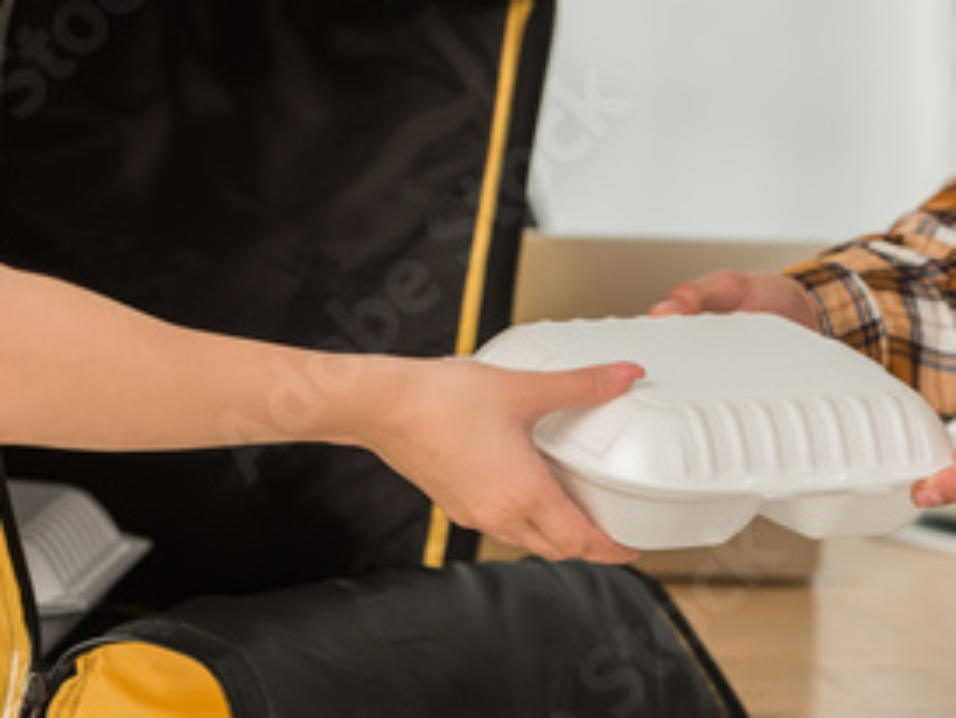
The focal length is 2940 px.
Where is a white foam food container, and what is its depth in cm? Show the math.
Position in the image: (730, 429)
Opposite edges: (478, 355), (947, 460)
Apparent size = √((947 − 478)² + (460 − 355)²) = 481 px
Real size ≈ 22.6 cm
Distance = focal length × real size ÷ apparent size = 2940 × 22.6 ÷ 481 = 138.1 cm
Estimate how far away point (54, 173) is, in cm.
175.1
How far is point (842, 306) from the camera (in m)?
1.685
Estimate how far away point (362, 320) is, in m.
1.754
